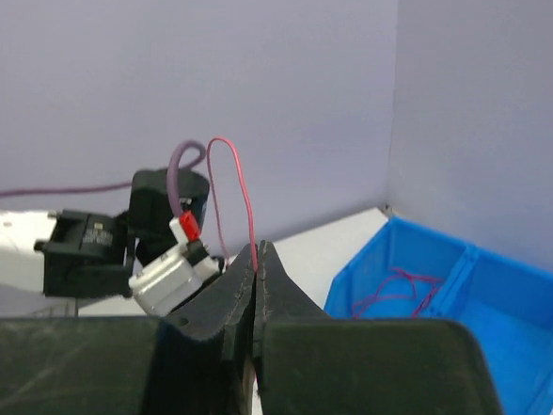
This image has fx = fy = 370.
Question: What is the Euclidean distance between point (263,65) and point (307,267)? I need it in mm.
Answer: Around 403 millimetres

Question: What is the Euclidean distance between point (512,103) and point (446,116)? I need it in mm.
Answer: Around 132 millimetres

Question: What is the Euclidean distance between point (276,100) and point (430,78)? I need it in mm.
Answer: Around 285 millimetres

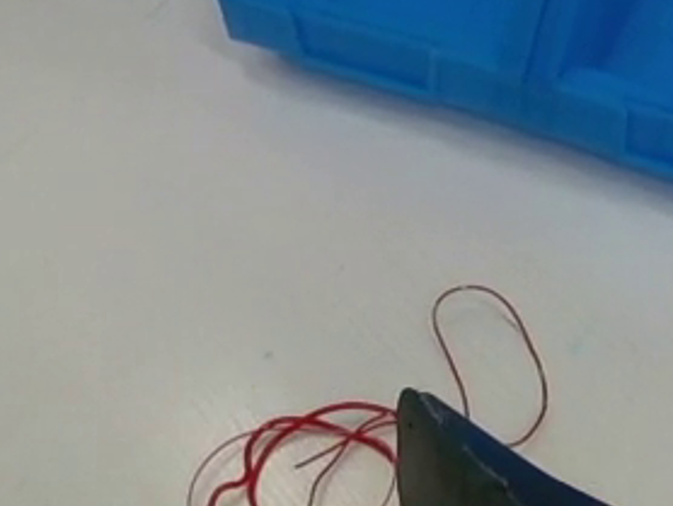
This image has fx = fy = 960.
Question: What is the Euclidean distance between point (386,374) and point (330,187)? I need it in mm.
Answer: Around 99 millimetres

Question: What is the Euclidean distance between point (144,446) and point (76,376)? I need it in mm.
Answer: Around 48 millimetres

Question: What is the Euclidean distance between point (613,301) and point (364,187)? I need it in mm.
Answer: Around 120 millimetres

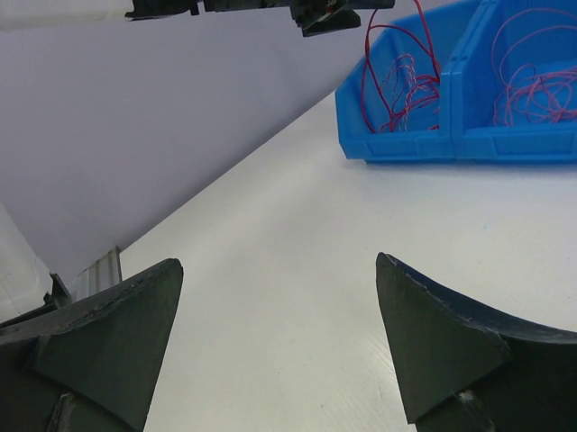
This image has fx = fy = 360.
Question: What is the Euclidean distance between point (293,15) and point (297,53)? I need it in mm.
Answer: Around 302 millimetres

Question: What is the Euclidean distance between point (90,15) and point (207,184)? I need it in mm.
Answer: Around 449 millimetres

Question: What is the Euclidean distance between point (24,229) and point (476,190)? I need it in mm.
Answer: Around 723 millimetres

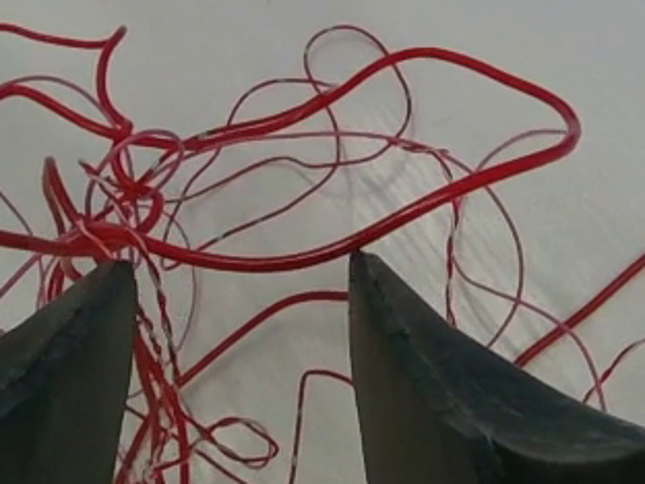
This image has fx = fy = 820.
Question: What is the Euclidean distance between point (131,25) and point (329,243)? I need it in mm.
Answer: Around 146 millimetres

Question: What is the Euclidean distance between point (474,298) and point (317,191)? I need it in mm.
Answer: Around 73 millimetres

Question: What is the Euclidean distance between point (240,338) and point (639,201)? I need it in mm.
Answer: Around 151 millimetres

